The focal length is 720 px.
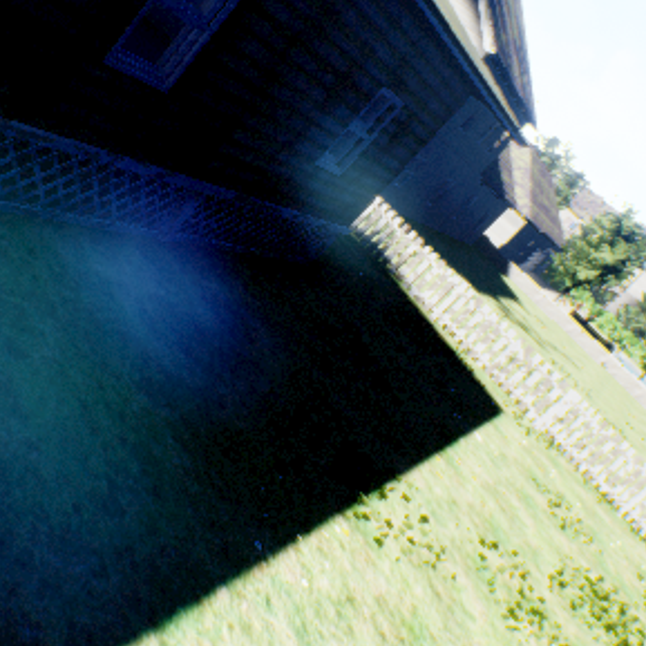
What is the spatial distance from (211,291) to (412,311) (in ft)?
30.0

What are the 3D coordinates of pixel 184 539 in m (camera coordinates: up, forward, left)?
(-1.64, 5.75, 1.10)

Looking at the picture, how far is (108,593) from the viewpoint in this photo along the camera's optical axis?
483 centimetres

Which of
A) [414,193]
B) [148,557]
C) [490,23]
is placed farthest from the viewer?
[414,193]

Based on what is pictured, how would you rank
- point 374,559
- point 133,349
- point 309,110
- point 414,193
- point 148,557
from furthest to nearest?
point 414,193, point 309,110, point 374,559, point 133,349, point 148,557

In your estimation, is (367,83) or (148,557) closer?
(148,557)

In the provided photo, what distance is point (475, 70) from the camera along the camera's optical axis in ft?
29.8

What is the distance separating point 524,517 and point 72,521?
900 centimetres

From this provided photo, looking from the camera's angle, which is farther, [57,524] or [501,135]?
[501,135]

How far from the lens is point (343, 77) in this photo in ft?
31.4

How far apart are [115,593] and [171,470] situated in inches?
57.8

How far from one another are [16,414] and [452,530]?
246 inches

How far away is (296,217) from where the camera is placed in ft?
38.9

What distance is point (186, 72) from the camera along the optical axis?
7336 millimetres

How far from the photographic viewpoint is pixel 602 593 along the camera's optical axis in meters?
12.3

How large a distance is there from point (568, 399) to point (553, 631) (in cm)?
873

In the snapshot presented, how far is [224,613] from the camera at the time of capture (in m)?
5.53

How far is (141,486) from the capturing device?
5818mm

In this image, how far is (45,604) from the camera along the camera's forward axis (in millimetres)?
4408

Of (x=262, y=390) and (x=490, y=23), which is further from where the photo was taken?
(x=490, y=23)

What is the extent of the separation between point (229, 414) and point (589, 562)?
8242 millimetres

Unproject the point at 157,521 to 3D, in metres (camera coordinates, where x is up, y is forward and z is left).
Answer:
(-1.49, 5.67, 1.30)

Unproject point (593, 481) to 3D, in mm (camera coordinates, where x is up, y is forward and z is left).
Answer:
(-3464, 17601, -6096)
